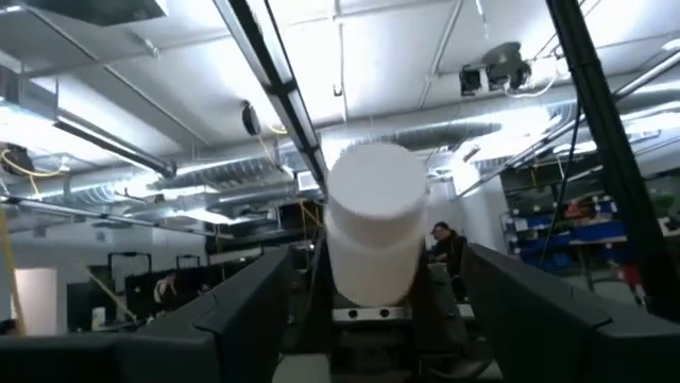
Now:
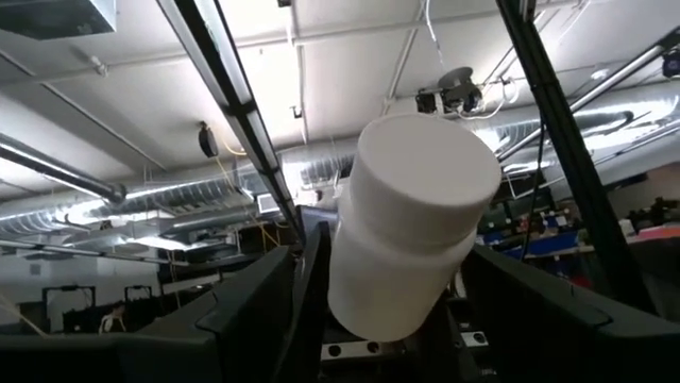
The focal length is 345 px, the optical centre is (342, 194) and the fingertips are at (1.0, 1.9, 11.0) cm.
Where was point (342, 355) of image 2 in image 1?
[359, 318]
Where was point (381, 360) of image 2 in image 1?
[393, 322]
